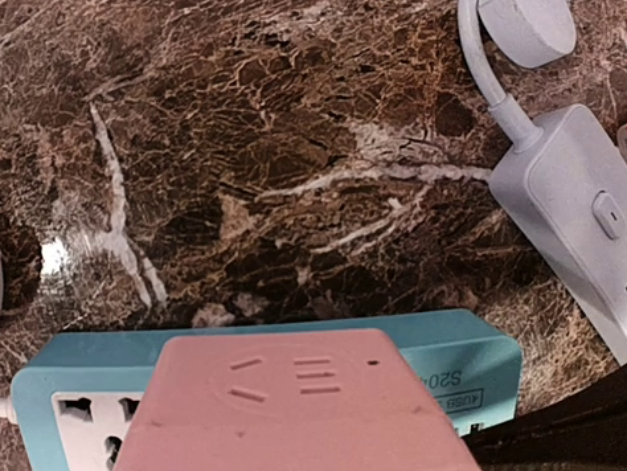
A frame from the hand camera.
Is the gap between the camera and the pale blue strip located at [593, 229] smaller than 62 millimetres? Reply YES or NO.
NO
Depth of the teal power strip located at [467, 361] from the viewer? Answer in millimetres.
~129 millimetres
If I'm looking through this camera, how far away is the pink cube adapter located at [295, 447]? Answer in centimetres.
~6.5 centimetres
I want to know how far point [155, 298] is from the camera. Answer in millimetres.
~143 millimetres
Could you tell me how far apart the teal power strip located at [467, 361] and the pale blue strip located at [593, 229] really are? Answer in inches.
~2.6 inches
